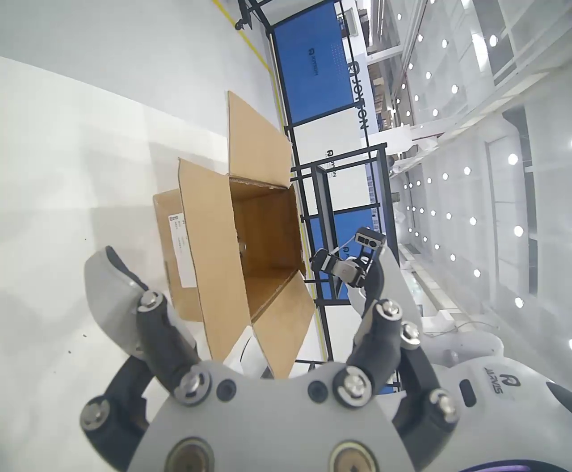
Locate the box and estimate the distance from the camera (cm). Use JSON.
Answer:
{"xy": [268, 228], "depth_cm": 57.6}

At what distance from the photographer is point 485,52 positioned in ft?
9.480

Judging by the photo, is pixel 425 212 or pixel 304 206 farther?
pixel 425 212

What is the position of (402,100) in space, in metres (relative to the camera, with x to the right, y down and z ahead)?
(2.848, -3.069, 4.515)

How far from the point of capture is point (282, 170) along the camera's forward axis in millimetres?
521

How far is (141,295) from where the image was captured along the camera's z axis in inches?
3.06

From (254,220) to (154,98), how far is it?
1114 millimetres

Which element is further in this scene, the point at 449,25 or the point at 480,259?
the point at 480,259

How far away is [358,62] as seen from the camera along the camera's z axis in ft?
9.606

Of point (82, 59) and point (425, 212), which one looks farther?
point (425, 212)

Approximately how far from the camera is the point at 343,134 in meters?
2.971

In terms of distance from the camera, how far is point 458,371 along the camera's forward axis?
0.448 m

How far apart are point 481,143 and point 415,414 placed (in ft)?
18.767

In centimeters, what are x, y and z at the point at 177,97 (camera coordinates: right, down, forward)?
(-60.7, -90.1, 131.5)

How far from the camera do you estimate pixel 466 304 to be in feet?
14.151

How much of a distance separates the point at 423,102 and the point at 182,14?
5.070m

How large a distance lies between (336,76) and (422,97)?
288.8 centimetres

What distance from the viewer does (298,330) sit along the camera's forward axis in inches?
18.21
